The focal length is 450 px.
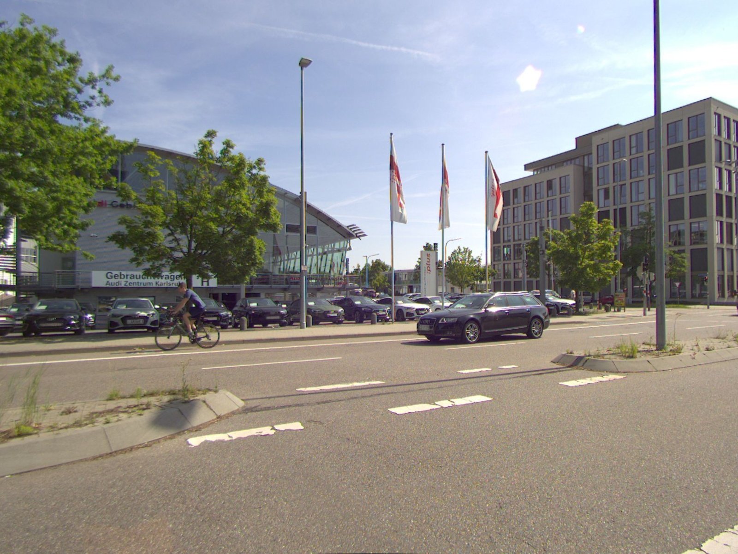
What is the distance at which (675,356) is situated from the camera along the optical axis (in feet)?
28.0

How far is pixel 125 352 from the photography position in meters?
11.1

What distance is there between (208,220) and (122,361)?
6606mm

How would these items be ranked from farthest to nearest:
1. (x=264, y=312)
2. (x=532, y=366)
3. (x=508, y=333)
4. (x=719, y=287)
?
(x=719, y=287) → (x=264, y=312) → (x=508, y=333) → (x=532, y=366)

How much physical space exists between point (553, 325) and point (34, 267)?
1388 inches

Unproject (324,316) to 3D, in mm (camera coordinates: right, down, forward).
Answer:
(-2168, 1806, 21930)

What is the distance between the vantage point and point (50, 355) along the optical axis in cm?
1069

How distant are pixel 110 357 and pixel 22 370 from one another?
1.87 metres

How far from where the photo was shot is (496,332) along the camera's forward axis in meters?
15.6

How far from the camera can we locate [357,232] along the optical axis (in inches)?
1647

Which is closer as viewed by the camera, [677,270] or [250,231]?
[250,231]

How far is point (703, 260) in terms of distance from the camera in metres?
60.7

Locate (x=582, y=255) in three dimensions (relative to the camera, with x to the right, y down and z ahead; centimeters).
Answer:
(1368, -129, 2899)

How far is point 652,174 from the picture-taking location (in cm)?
949

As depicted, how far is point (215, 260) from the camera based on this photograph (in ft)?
54.4

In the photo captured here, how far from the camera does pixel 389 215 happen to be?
70.4ft

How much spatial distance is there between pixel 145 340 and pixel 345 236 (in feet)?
94.9

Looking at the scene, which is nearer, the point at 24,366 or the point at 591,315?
the point at 24,366

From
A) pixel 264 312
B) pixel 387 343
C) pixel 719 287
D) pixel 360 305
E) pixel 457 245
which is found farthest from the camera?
pixel 719 287

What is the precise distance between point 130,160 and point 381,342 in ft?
34.4

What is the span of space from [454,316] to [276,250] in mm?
45928

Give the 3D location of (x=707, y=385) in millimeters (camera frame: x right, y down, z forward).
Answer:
(4970, 1530, 6612)
